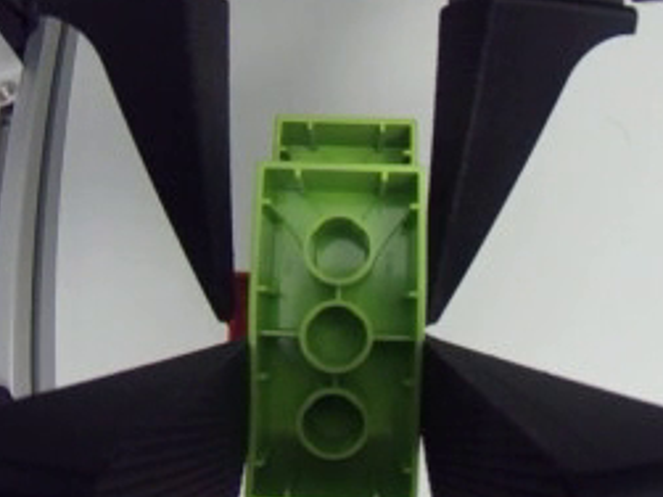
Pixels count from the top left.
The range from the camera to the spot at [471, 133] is 4.4 inches.
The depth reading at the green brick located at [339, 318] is 4.6 inches.
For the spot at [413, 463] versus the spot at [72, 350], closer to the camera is the spot at [413, 463].
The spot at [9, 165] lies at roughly 11.0 inches from the camera.
